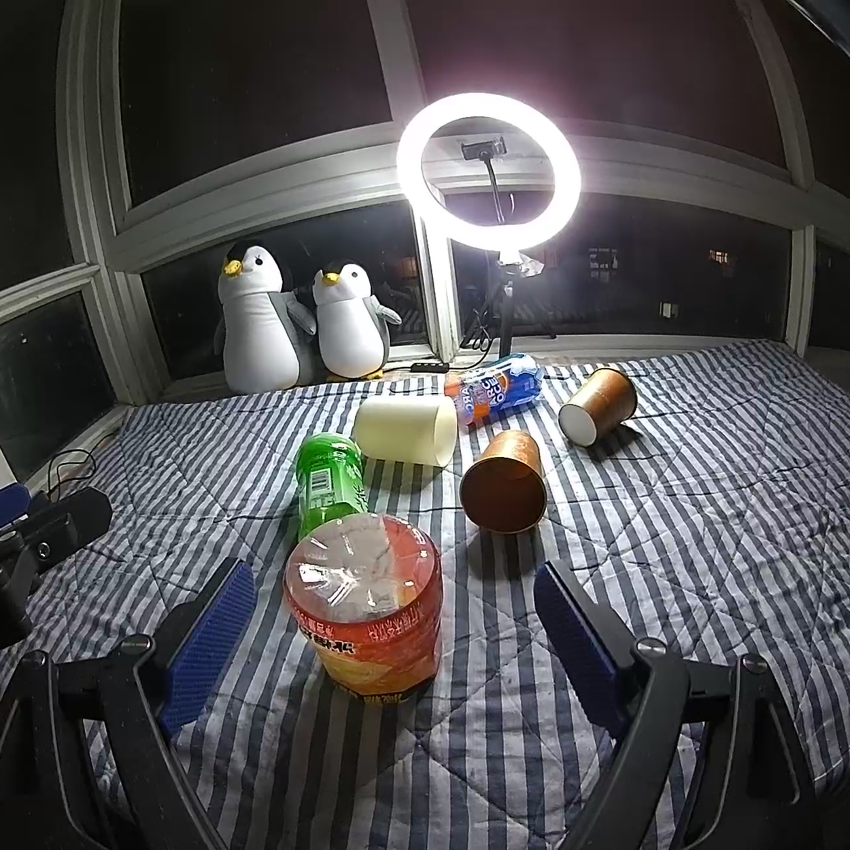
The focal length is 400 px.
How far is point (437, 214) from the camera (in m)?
0.543
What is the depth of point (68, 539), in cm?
10.5
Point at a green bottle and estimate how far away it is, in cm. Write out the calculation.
Location: (330, 467)
Opposite edges: (298, 486), (362, 483)
Size in the image = √((362 - 298)² + (486 - 483)²) = 64 px
Actual size ≈ 5.9 cm
Depth = focal length · actual size / size in the image = 400 · 5.9 / 64 = 36.9 cm
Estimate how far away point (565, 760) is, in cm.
16.5
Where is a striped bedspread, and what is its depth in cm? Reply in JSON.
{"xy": [693, 491], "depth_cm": 32.5}
